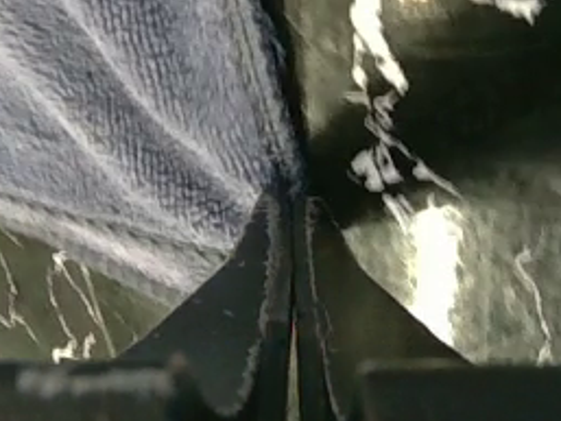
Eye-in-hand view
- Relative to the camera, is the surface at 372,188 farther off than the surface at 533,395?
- Yes
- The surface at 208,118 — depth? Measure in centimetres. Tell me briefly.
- The camera is 14.6 cm from the surface at 208,118.
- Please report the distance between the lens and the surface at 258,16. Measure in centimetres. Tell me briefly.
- Around 12.7 cm.
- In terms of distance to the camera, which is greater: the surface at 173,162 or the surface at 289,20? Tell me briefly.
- The surface at 173,162 is the more distant one.
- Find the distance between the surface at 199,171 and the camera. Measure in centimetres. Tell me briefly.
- Roughly 15.5 cm.
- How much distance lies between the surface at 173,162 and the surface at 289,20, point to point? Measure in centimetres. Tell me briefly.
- Roughly 4.2 cm.
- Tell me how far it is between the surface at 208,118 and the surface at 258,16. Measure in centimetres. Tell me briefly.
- About 2.5 cm, straight-line.
